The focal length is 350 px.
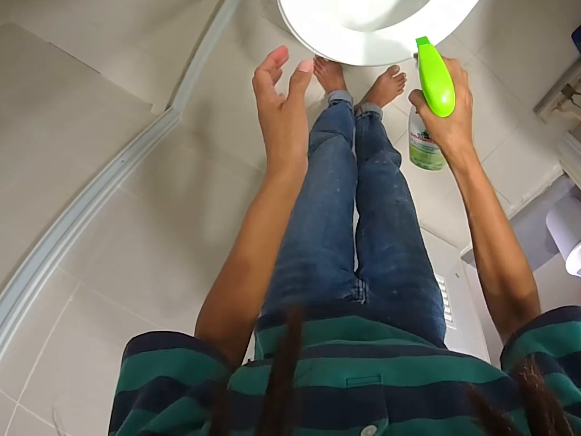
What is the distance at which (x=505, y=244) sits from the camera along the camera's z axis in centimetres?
33.1

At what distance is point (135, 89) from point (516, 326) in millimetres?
1188

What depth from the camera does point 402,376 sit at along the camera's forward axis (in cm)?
23.2

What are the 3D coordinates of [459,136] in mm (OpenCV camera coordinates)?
(191, -92, 349)

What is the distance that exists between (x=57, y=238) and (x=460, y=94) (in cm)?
75.3

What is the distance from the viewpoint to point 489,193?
343 millimetres

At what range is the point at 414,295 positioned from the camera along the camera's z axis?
0.471 metres

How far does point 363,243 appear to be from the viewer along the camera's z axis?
613 millimetres

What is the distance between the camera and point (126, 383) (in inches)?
9.92

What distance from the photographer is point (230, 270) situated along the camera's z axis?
0.349 meters

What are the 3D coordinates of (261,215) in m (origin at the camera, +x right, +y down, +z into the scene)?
(-0.028, -0.002, 0.330)

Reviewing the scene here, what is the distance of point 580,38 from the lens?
2.079ft

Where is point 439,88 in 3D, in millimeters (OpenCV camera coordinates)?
(163, -144, 338)

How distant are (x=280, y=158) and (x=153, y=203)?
64.1 centimetres

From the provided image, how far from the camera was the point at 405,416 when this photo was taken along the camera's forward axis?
19.6cm
